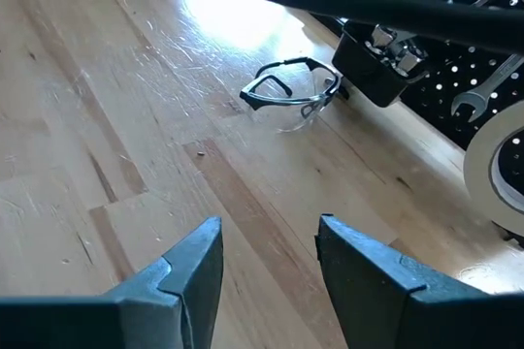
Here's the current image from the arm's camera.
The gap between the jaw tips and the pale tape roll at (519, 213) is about 257 mm.
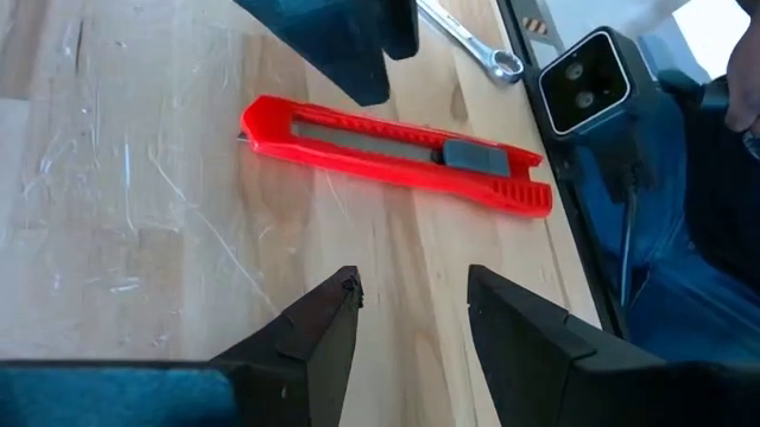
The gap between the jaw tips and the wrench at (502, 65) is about 172 mm.
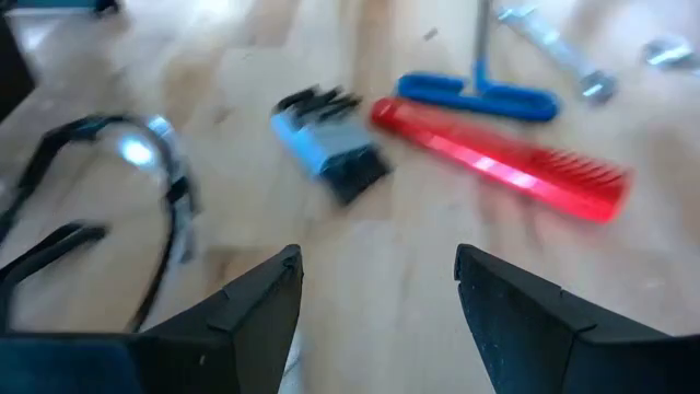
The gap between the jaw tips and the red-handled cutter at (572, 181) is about 119 mm.
